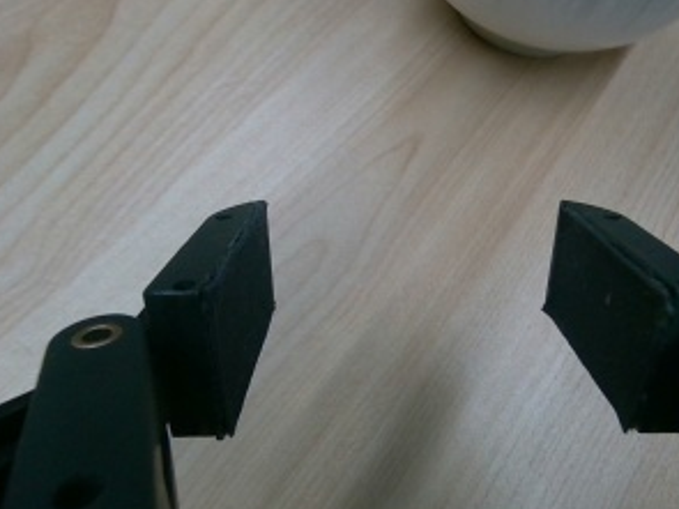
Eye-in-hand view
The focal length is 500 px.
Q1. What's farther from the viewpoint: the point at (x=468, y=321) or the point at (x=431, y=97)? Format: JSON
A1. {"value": "point at (x=431, y=97)"}

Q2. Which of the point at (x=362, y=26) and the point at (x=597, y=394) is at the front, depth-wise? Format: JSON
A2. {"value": "point at (x=597, y=394)"}

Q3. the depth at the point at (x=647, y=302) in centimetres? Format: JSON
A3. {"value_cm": 7.2}

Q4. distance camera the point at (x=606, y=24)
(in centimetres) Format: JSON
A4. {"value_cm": 13.9}

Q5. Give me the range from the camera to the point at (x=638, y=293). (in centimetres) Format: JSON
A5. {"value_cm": 7.5}

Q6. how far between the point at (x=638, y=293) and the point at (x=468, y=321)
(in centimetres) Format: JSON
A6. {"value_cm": 6.7}

